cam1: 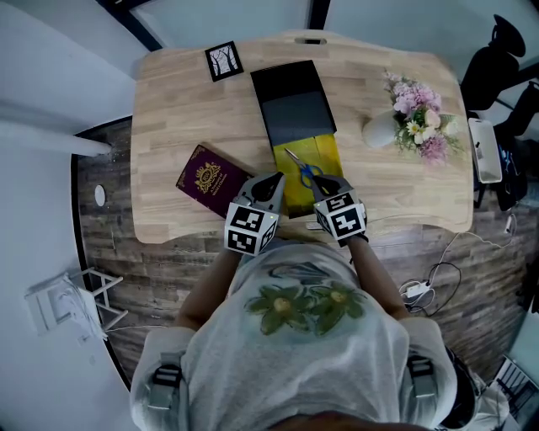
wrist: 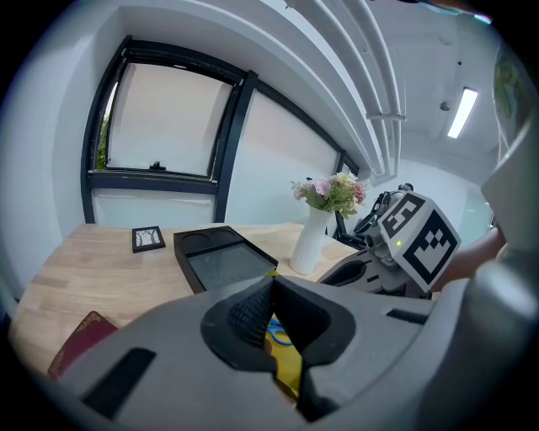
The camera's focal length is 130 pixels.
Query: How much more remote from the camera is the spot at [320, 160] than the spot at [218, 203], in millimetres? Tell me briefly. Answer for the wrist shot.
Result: Roughly 684 mm farther from the camera.
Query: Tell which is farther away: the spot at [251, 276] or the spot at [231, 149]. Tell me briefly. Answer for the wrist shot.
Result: I'd go with the spot at [231, 149].
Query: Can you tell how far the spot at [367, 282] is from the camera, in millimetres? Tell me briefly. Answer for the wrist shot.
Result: Maybe 116 mm.
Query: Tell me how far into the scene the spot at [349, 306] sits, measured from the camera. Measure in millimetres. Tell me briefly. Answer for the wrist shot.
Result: About 54 mm from the camera.
